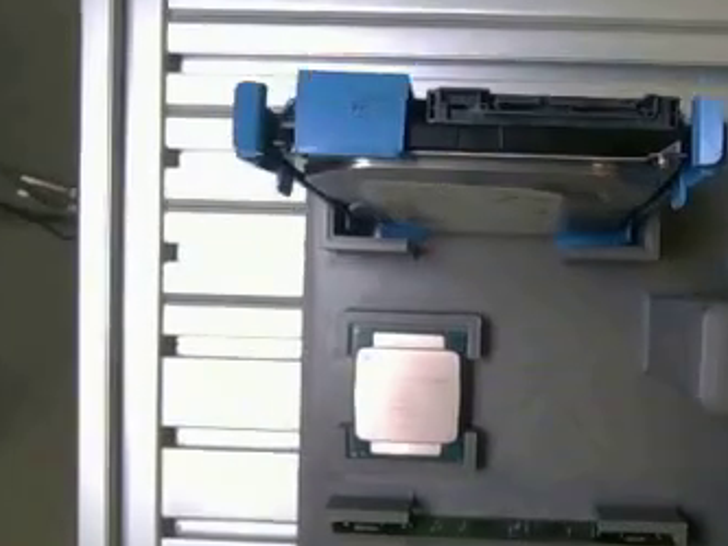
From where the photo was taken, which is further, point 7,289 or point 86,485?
point 7,289

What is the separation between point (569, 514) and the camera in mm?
343

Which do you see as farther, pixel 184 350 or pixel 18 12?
pixel 18 12

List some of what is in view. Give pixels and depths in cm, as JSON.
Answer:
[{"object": "gray tray", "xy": [591, 437], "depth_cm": 34.3}, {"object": "processor chip", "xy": [405, 394], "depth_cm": 34.3}, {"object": "hard drive", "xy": [484, 153], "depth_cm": 20.7}, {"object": "ram", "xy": [506, 525], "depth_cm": 34.8}]

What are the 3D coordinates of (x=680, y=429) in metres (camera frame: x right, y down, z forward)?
(0.130, 0.064, 0.336)

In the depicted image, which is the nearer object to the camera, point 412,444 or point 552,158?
point 552,158

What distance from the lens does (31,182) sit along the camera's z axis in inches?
49.95

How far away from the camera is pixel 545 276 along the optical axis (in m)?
0.35

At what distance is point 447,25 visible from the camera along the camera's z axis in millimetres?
368

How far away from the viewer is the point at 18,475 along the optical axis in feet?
4.23

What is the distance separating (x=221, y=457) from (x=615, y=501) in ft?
0.55

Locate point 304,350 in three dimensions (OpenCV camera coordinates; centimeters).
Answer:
(-2.4, 3.3, 36.6)

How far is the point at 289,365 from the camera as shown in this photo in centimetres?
37.3

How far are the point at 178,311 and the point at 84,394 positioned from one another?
5.5 centimetres

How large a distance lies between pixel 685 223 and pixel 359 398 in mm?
150

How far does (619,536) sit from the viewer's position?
32.4 centimetres

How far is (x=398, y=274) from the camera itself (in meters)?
0.36

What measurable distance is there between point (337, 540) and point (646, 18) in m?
0.25
